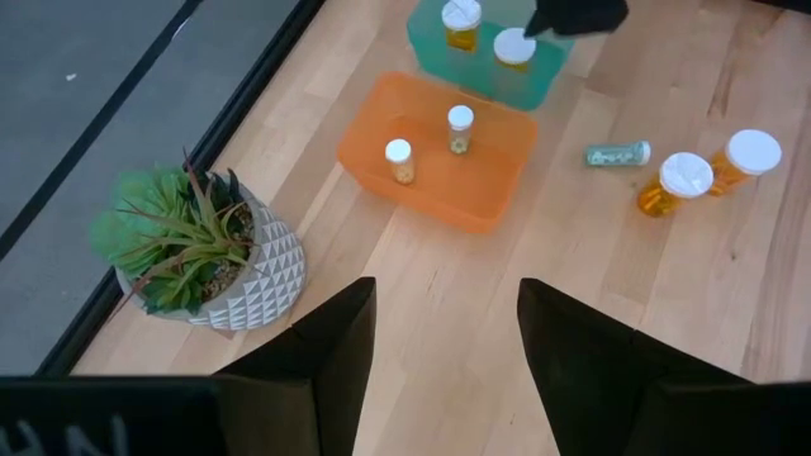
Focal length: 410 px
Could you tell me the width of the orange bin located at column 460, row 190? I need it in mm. Measured across, the orange bin located at column 460, row 190 comes to 135 mm.
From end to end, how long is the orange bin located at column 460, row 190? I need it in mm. Judging from the image, the orange bin located at column 460, row 190 is about 197 mm long.
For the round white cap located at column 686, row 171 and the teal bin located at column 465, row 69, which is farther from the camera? Depth comparison of the round white cap located at column 686, row 171 and the teal bin located at column 465, row 69: the farther is the teal bin.
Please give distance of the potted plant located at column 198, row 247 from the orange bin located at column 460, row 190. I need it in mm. The estimated distance from the orange bin located at column 460, row 190 to the potted plant located at column 198, row 247 is 282 mm.
